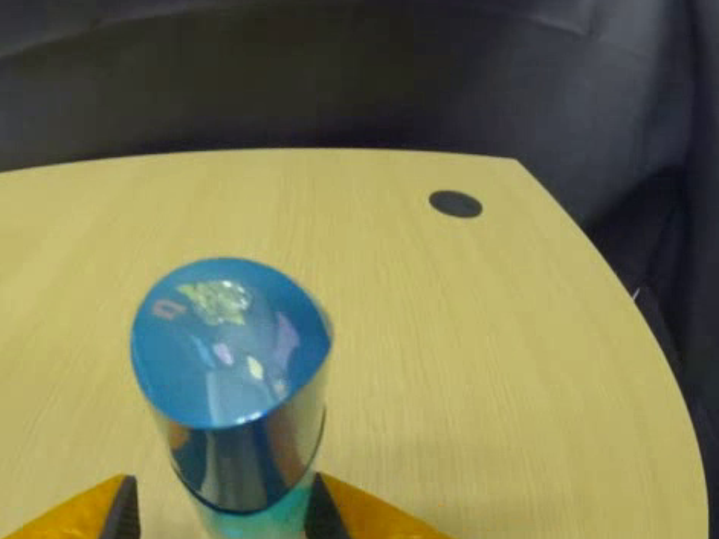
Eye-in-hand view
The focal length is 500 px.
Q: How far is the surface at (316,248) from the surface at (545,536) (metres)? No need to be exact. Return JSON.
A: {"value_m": 0.27}
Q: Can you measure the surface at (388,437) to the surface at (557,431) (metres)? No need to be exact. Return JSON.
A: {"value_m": 0.09}
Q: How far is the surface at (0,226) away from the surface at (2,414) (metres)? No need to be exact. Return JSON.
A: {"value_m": 0.28}
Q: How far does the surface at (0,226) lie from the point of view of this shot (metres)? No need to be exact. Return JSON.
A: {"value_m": 0.38}
